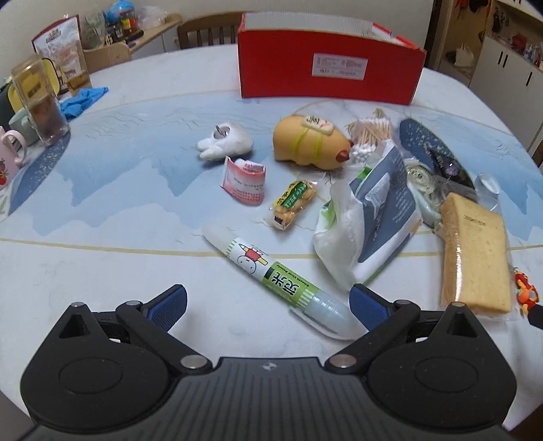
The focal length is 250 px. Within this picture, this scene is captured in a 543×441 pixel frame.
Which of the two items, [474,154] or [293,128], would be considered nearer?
[293,128]

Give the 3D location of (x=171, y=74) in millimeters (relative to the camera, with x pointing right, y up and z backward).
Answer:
(-201, 314, -431)

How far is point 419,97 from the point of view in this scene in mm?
383

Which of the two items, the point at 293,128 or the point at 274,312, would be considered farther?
the point at 293,128

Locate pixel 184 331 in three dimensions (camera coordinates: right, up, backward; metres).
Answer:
(-0.060, -0.075, -0.162)

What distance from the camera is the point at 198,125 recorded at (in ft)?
1.002

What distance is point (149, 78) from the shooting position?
17.09 inches

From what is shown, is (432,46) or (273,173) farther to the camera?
(432,46)

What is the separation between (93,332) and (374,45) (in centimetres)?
40.7

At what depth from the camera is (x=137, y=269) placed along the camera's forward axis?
0.189 meters

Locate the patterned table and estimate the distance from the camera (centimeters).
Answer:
[102,271], 18.7 centimeters

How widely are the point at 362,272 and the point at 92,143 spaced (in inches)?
15.40

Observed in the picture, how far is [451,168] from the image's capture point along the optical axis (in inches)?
8.33

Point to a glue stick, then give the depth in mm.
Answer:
(272, 271), 171 mm

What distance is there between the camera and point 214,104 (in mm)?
338

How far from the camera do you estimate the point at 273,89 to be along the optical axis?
0.334 meters

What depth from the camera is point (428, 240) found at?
0.202 metres

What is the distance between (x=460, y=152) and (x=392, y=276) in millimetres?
262

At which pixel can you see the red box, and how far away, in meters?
(326, 68), 0.303 meters

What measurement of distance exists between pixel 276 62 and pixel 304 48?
44mm
